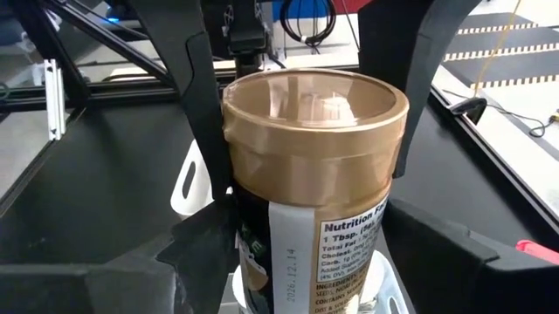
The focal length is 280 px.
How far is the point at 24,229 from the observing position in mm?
381

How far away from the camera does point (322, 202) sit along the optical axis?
7.7cm

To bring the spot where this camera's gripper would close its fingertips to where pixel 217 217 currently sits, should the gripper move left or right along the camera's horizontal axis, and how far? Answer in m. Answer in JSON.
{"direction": "left", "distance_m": 0.030}

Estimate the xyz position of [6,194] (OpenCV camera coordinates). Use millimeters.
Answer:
(-423, 55, 429)

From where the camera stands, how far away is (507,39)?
9.349 feet

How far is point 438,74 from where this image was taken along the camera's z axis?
240.7cm

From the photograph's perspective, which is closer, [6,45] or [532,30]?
[6,45]

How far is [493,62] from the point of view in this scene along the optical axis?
8.270ft

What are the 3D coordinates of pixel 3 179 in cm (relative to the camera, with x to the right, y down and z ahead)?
(-45.5, 3.4, 45.7)

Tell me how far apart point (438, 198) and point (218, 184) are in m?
0.38

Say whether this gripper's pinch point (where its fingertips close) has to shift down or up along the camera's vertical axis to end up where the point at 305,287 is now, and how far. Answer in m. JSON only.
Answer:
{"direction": "down", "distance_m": 0.024}

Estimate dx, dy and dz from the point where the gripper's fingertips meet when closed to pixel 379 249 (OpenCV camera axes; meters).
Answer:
(0.108, 0.093, 0.233)

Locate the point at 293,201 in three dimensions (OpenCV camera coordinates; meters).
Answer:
(0.003, 0.012, 0.080)

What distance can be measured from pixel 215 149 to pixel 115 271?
5.9 cm

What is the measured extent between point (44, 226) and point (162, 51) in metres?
0.44

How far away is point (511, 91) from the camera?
2198mm

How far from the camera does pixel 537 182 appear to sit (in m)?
1.51

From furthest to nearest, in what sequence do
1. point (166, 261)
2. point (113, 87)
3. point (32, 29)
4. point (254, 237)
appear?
point (113, 87) > point (32, 29) > point (254, 237) > point (166, 261)

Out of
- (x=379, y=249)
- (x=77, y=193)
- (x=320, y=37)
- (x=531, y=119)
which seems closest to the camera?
(x=379, y=249)

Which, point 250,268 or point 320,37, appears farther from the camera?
point 320,37

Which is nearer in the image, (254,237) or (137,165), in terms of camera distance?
(254,237)

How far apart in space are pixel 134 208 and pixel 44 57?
1.241 feet

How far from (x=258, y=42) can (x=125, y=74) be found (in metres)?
0.37

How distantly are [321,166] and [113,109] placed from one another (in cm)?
65.3

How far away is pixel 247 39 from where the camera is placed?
0.52 m

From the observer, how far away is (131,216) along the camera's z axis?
1.281 feet

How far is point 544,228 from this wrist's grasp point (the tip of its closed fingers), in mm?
401
